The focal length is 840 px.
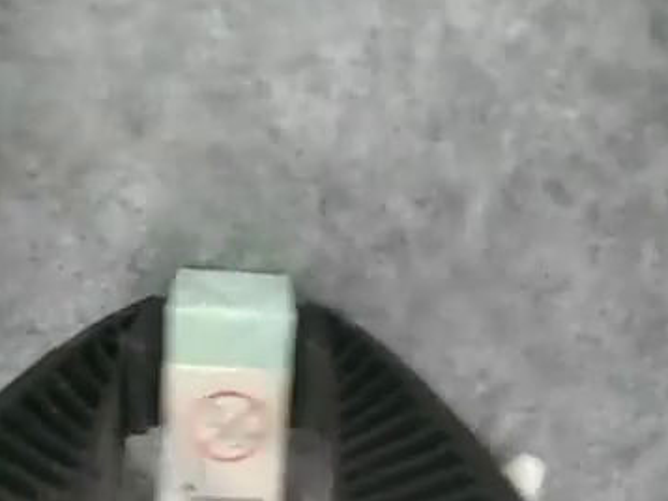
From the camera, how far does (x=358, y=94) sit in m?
0.114

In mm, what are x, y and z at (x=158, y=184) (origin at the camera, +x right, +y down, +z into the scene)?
(-24, -9, 114)

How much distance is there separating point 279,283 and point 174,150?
0.076 feet

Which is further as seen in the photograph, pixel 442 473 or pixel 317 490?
pixel 317 490

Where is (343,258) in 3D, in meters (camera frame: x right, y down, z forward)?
(0.001, 0.001, 0.120)

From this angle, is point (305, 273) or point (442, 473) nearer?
point (442, 473)

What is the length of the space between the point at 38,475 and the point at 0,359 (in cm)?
3.1

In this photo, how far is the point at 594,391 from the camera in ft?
0.428

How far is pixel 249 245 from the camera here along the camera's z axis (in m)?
0.118

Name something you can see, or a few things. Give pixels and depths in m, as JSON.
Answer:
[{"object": "stick", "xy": [227, 397], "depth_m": 0.110}]

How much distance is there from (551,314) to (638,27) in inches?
1.64

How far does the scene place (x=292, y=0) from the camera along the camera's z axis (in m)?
0.109

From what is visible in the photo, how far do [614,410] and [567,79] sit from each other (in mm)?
50

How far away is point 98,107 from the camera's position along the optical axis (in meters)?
0.110

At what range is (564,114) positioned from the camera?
118mm

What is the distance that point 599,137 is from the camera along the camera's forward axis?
0.120m

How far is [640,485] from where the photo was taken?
13.6cm

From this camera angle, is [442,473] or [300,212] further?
[300,212]
